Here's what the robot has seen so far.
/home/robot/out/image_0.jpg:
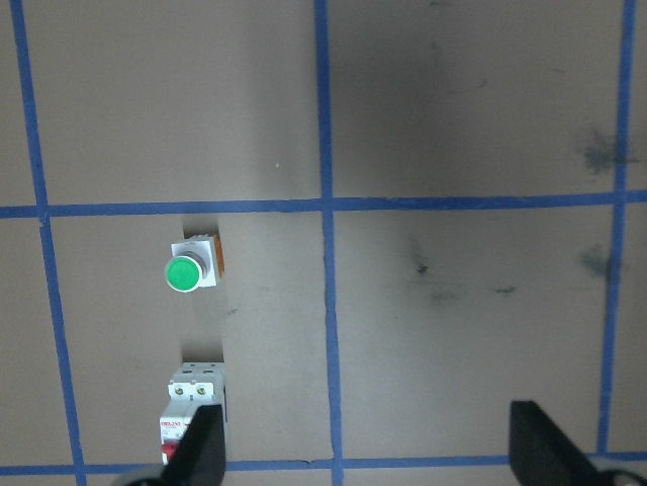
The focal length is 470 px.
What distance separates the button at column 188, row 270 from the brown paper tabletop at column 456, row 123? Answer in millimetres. Around 242 millimeters.
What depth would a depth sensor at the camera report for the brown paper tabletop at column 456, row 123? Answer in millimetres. Estimated at 379 millimeters.
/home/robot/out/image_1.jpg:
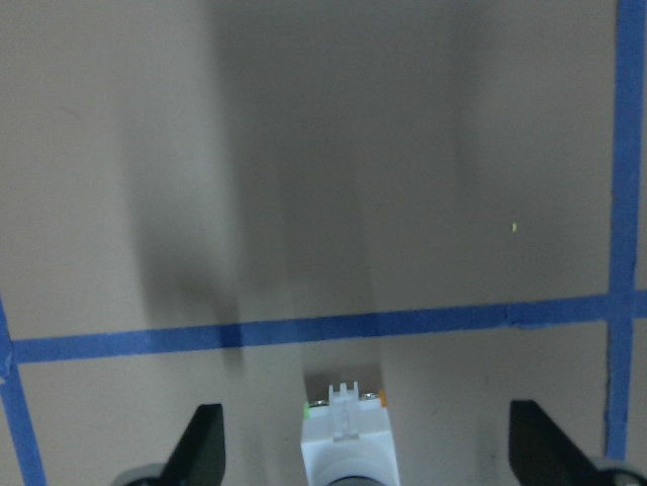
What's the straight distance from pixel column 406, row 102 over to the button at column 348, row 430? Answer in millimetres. Around 115 millimeters, point to point.
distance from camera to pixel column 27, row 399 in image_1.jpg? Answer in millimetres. Maybe 188 millimeters.
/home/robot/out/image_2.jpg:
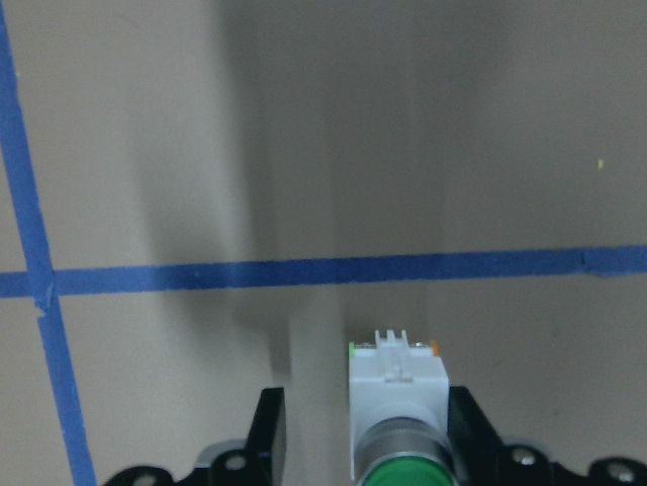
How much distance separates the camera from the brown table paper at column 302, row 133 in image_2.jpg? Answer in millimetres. That's 159 millimeters.
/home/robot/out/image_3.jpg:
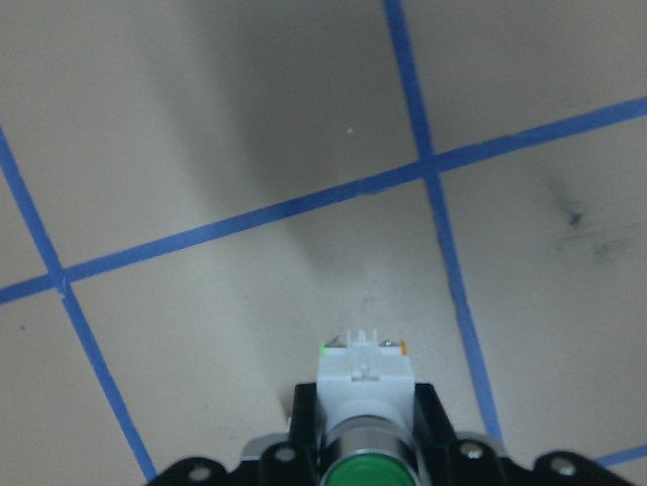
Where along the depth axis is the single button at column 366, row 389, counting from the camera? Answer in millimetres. 149 millimeters or so.
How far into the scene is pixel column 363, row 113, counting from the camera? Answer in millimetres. I'd say 273 millimeters.
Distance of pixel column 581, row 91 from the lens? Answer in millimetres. Maybe 270 millimeters.
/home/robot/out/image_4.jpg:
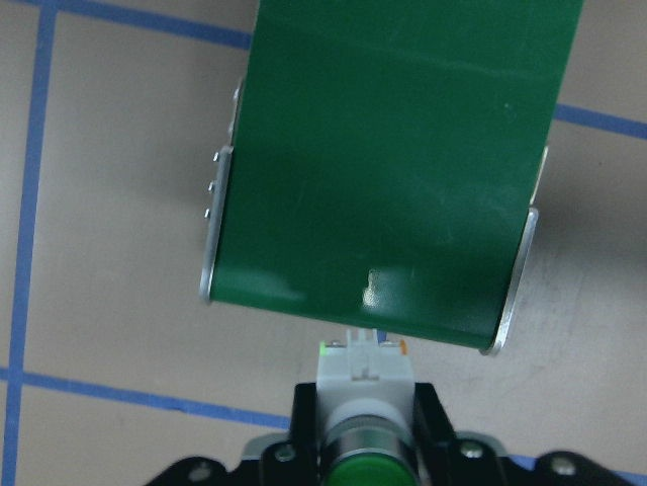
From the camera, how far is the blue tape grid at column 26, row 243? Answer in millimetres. Somewhere near 303 millimeters.
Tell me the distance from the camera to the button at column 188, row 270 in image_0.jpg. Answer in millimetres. Depth: 354 millimeters.
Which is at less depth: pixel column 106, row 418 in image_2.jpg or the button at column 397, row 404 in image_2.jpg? The button at column 397, row 404 in image_2.jpg is nearer.
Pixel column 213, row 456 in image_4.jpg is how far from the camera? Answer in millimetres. 333 millimeters from the camera.
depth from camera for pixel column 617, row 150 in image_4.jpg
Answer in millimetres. The camera is 302 millimeters from pixel column 617, row 150 in image_4.jpg.
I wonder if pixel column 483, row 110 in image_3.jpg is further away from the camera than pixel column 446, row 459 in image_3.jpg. Yes
